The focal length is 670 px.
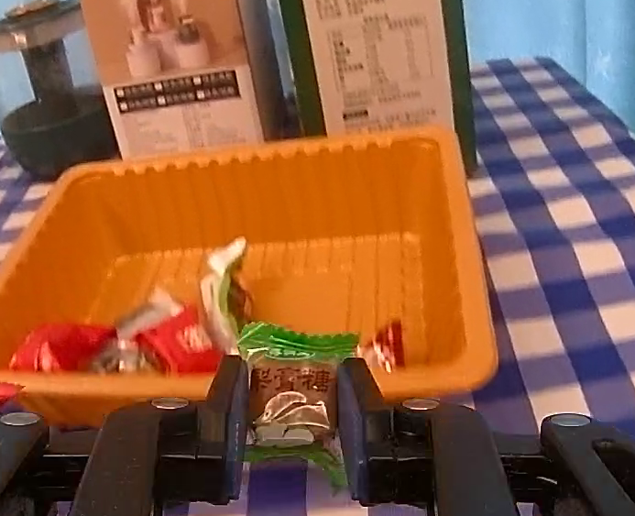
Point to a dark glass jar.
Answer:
(47, 90)

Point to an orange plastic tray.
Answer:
(441, 236)

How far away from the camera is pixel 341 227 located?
0.454 m

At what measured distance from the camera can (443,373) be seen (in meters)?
0.271

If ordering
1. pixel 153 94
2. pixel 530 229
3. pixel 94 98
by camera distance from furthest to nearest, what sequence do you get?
pixel 94 98 > pixel 153 94 > pixel 530 229

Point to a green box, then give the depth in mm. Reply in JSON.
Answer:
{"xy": [377, 35], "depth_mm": 449}

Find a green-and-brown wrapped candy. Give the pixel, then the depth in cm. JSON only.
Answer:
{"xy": [294, 392], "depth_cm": 13.4}

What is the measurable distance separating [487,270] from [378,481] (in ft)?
1.105

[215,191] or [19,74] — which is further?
[19,74]

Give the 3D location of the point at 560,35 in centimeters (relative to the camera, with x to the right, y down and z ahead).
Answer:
(27.7, -24.8, 71.4)

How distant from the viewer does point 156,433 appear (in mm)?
87

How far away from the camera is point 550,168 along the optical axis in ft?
1.652

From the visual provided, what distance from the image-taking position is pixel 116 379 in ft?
0.969

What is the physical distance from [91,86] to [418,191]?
366 millimetres

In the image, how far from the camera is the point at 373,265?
1.416 ft

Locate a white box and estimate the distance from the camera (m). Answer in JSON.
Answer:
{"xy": [180, 53], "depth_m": 0.535}

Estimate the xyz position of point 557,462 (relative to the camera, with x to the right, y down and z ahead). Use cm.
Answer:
(3.1, 2.7, 8.3)

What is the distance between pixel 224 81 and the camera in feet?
1.793

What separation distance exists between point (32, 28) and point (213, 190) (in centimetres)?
28.3

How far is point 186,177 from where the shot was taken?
45.1cm

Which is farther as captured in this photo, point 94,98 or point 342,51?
point 94,98

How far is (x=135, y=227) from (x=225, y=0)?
194 millimetres
